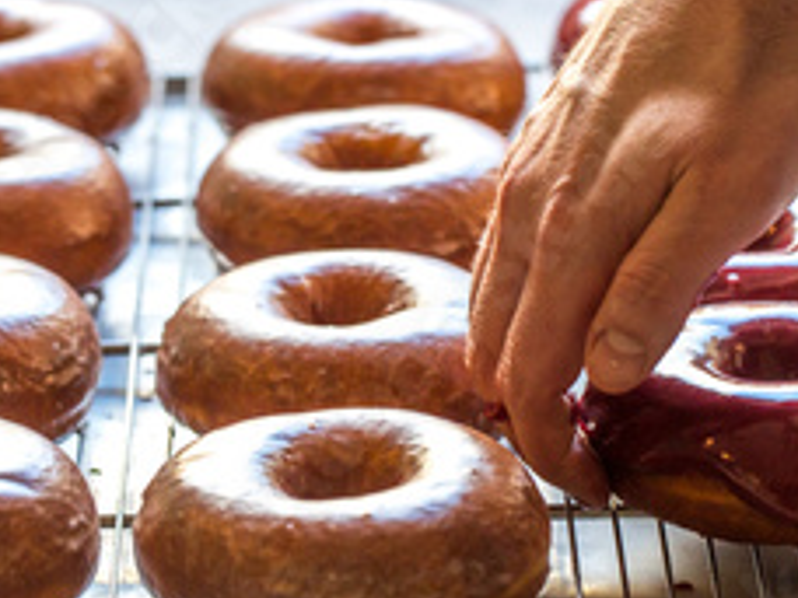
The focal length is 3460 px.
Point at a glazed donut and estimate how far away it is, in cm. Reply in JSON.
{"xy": [344, 540], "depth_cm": 83.5}
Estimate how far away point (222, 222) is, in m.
1.044
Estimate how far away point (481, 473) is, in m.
0.864
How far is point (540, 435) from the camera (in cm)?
87.7
